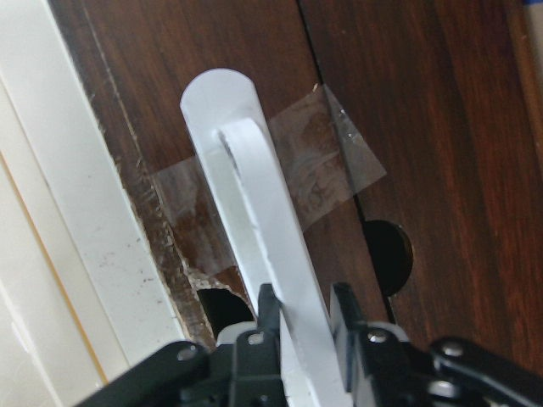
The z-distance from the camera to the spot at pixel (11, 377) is 17.0 centimetres.
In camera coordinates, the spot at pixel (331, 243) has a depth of 18.8 centimetres.
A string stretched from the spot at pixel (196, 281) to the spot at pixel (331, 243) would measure 6.4 centimetres.
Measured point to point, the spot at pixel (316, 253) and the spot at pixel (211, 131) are 7.4 centimetres apart.
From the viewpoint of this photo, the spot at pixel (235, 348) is 10.5 centimetres away.
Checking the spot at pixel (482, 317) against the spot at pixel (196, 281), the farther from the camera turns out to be the spot at pixel (482, 317).
